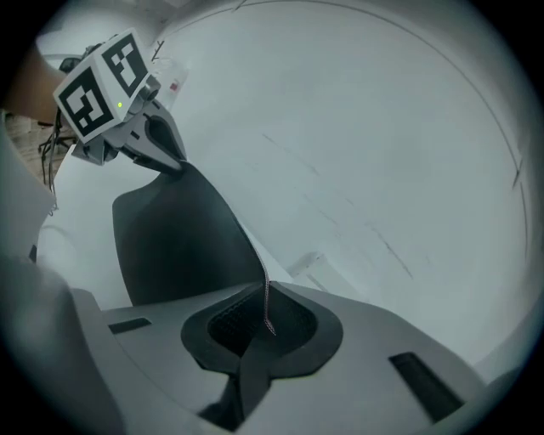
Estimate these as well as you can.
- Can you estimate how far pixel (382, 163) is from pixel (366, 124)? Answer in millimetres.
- That's roughly 157 millimetres.
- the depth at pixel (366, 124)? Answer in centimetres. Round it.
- Maybe 35 centimetres.
